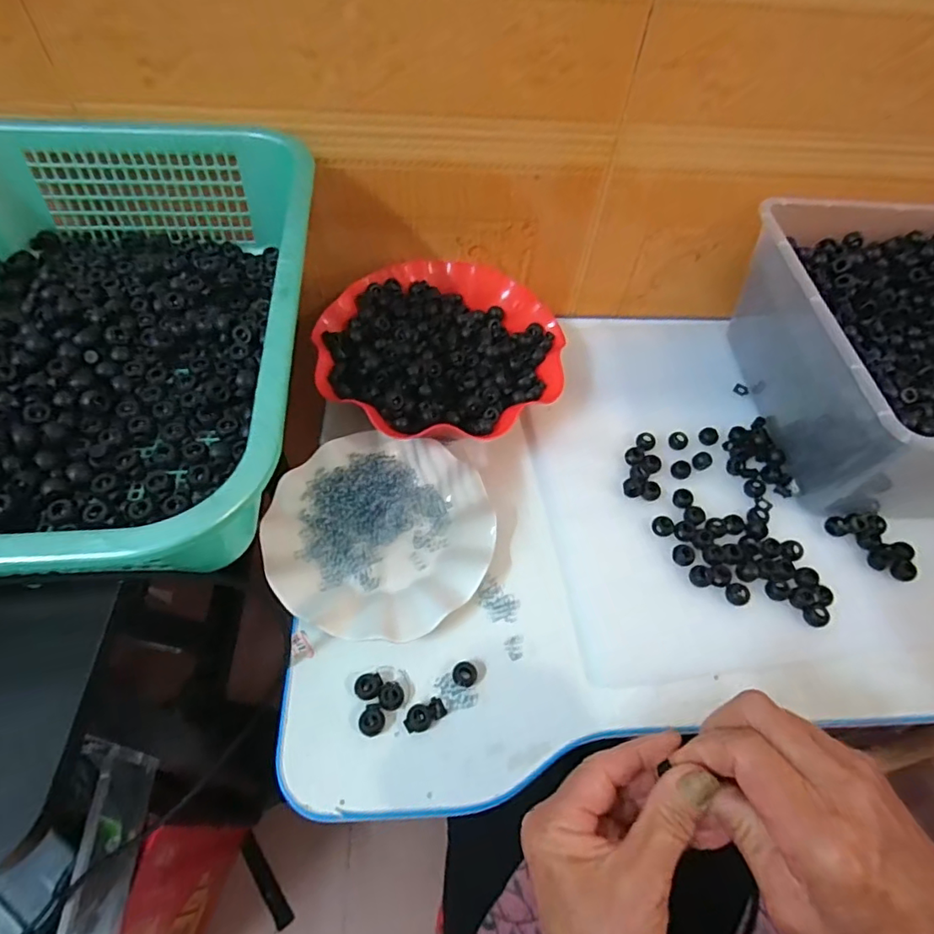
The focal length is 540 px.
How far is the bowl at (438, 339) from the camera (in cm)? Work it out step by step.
Edge pixels: (312, 343), (564, 343)
True size ≈ 24.4 cm
Size in the image = 564 - 312 = 252 px
Depth = focal length * true size / size in the image = 540 * 24.4 / 252 = 52.3 cm
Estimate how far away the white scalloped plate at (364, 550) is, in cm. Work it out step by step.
Edge pixels: (259, 532), (497, 532)
True size ≈ 19.6 cm
Size in the image = 497 - 259 = 238 px
Depth = focal length * true size / size in the image = 540 * 19.6 / 238 = 44.5 cm
